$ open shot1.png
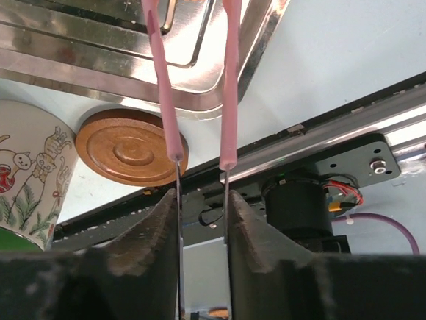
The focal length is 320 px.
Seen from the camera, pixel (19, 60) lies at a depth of 22.9 centimeters.
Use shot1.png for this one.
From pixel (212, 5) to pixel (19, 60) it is 14.9 centimeters.
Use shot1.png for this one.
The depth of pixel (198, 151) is 31.7 centimeters.
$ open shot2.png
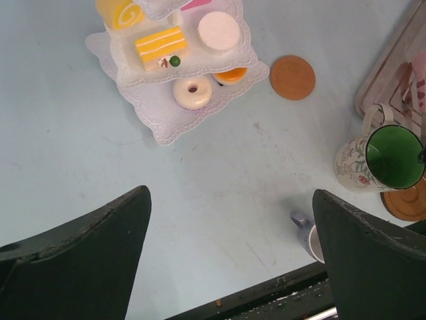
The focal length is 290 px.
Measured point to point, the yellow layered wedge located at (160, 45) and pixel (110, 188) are 25.7 centimeters apart.
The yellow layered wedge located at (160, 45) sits 37.9 centimeters from the camera.
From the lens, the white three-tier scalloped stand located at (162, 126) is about 50.8 centimeters away.
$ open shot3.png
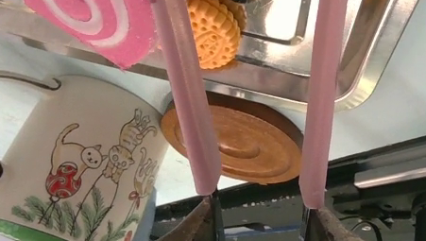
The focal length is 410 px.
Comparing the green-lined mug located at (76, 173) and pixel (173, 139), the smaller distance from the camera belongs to the green-lined mug located at (76, 173).
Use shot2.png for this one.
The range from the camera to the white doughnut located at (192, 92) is 51.7 centimeters.
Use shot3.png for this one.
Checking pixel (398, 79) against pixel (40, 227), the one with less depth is pixel (398, 79).
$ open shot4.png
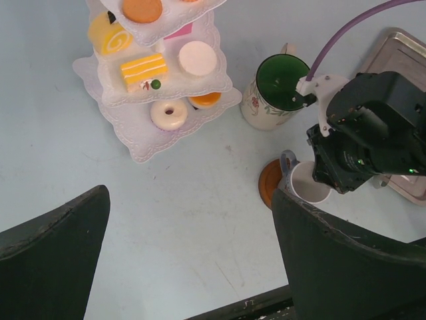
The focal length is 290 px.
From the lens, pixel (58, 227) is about 8.9 centimeters away.
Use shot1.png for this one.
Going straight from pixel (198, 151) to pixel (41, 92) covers 15.0 centimeters.
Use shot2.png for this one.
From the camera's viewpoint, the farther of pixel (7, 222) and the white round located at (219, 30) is pixel (7, 222).
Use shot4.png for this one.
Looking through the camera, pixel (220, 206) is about 53.1 centimeters away.
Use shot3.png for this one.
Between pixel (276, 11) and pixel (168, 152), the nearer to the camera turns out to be pixel (276, 11).
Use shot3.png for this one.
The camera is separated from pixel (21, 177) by 26.2 centimeters.
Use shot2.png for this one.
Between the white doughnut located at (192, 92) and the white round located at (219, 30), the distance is 14.5 centimeters.
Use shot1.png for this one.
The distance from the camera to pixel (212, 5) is 19.7 centimeters.
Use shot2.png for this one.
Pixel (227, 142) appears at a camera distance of 52.5 centimeters.
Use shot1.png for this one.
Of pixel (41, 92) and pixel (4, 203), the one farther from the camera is pixel (41, 92).
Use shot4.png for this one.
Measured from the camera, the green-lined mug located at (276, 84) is 49.3 centimeters away.
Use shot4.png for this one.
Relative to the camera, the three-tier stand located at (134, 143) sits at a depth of 51.7 centimeters.
